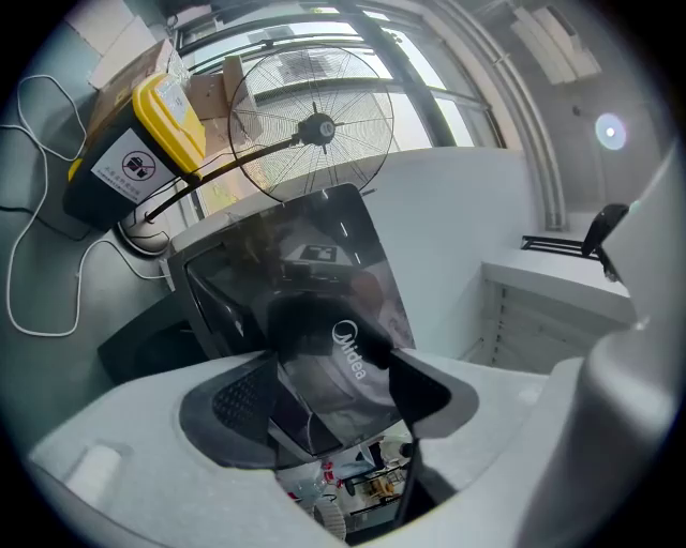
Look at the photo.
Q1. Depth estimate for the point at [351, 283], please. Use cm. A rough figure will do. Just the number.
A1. 9

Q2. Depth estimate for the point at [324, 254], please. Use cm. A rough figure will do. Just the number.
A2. 9

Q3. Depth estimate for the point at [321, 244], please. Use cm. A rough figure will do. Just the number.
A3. 9

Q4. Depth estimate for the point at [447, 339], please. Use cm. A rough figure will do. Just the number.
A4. 148

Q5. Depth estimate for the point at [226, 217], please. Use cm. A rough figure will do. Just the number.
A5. 69

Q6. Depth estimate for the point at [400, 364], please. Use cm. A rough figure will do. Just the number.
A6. 8

